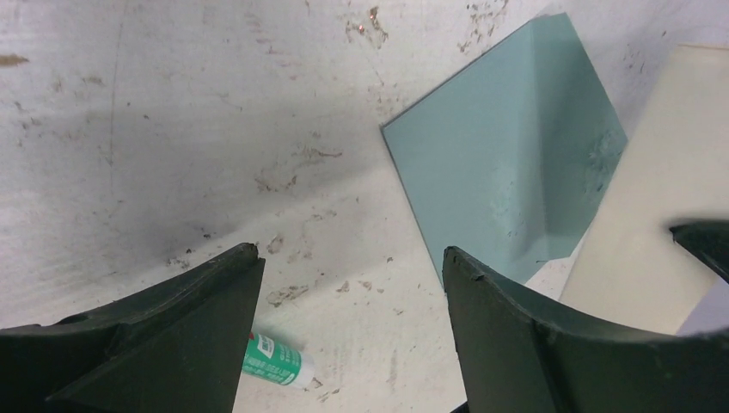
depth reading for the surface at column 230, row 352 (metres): 0.116
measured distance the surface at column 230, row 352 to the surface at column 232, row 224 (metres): 0.062
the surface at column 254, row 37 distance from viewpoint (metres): 0.135
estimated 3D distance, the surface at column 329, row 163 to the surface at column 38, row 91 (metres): 0.105
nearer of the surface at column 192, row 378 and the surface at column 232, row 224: surface at column 192, row 378
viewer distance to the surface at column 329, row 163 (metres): 0.175
